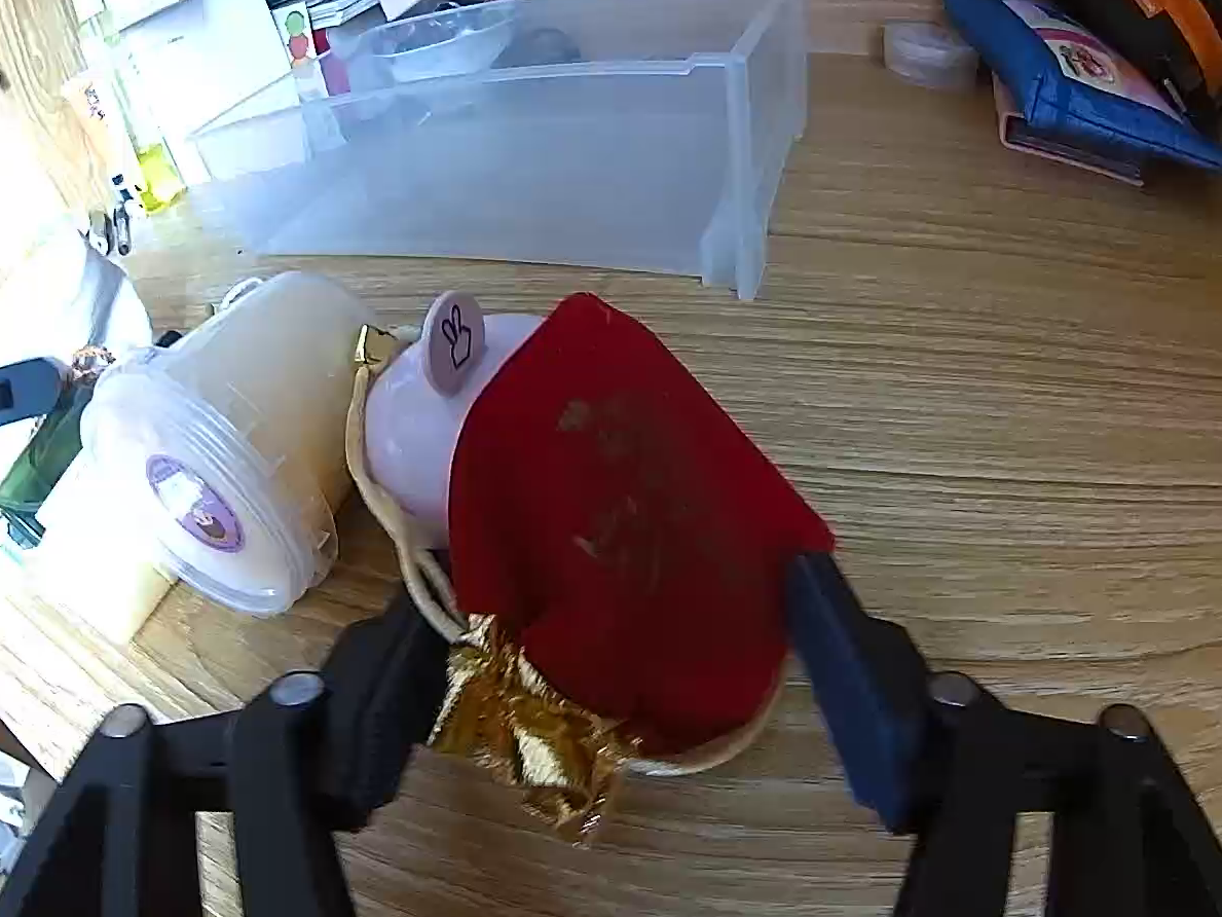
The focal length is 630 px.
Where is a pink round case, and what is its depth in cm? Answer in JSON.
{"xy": [424, 424], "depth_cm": 11.2}
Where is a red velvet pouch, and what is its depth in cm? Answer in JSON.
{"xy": [620, 525], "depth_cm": 9.6}
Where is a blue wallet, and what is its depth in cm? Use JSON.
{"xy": [1082, 83], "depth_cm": 18.9}
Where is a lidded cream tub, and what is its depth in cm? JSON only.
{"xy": [218, 444], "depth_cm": 10.3}
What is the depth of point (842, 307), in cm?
18.3
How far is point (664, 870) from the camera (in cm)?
8.6
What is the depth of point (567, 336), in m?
0.102
